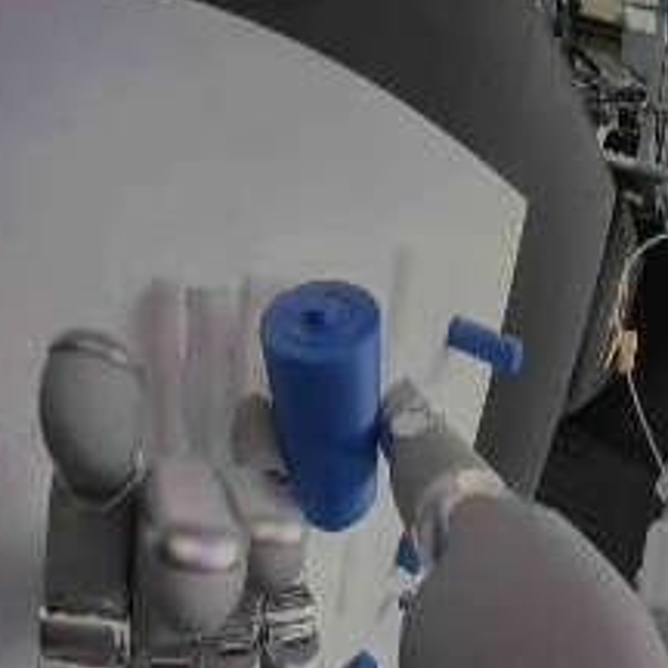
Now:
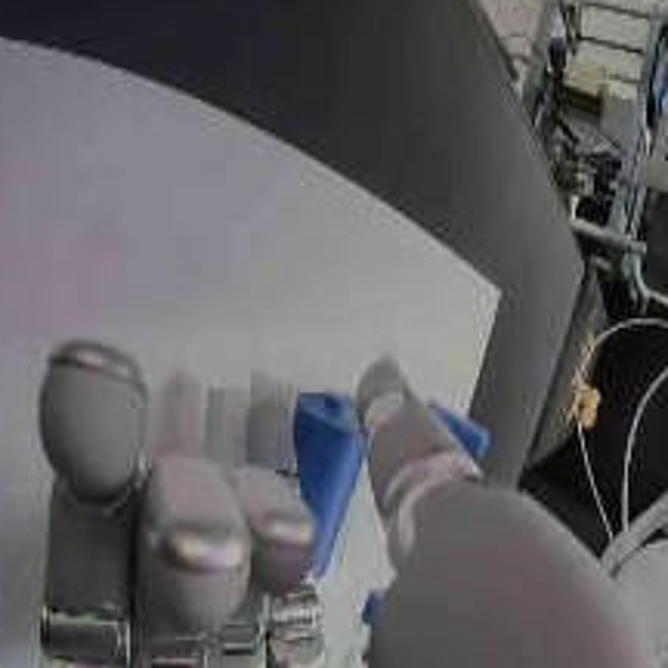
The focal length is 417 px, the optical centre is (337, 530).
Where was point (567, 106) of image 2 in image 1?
[586, 37]
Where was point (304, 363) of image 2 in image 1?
[307, 261]
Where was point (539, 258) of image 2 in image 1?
[567, 167]
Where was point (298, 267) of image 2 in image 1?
[294, 159]
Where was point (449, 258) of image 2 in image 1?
[470, 161]
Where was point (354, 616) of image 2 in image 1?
[386, 563]
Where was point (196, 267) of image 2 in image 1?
[172, 158]
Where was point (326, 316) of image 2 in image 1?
[331, 216]
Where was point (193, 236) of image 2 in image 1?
[166, 125]
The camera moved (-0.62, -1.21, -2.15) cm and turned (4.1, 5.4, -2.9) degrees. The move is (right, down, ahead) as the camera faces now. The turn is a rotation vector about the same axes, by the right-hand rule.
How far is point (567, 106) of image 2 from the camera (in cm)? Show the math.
Same point in image 1: (586, 37)
Lens distortion: too large to triangulate
Depth ≈ 92.2 cm
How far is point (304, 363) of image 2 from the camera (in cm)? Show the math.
Same point in image 1: (307, 261)
Lens distortion: too large to triangulate
Depth ≈ 16.5 cm
